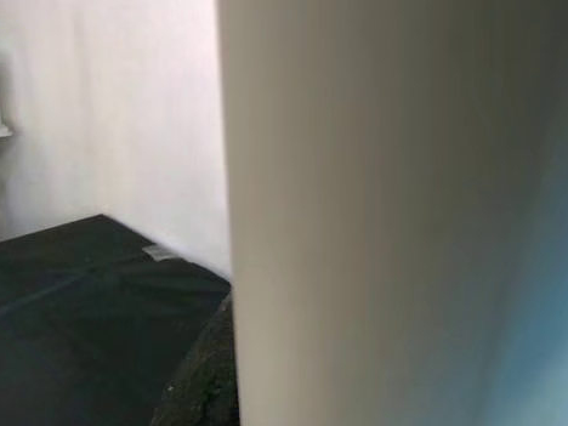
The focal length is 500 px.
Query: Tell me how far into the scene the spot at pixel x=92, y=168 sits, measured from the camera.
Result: About 846mm from the camera.
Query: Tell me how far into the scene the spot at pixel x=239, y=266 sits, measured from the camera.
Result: About 60mm from the camera.
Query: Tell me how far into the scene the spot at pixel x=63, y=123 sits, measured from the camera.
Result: About 853mm from the camera.
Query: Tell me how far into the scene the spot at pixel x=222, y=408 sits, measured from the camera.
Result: About 67mm from the camera.
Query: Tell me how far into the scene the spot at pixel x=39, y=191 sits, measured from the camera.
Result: About 945mm from the camera.
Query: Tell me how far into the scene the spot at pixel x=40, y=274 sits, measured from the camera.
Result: About 798mm from the camera.
